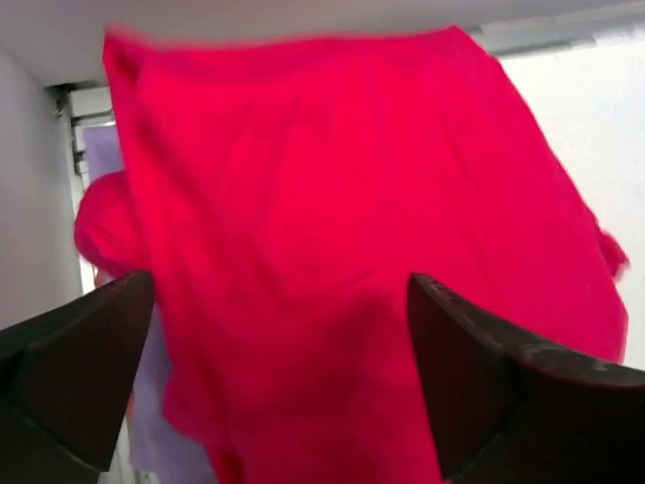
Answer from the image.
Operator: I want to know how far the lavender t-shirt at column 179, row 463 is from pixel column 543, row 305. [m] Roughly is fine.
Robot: ~0.17 m.
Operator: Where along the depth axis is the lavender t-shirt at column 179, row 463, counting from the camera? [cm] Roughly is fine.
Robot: ~20 cm.
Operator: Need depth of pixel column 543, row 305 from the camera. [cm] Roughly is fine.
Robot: ~21 cm.
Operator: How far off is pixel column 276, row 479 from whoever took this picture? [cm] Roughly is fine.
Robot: ~16 cm.
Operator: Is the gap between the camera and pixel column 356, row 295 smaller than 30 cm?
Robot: Yes.
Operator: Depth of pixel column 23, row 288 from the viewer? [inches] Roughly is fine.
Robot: ~10 in.
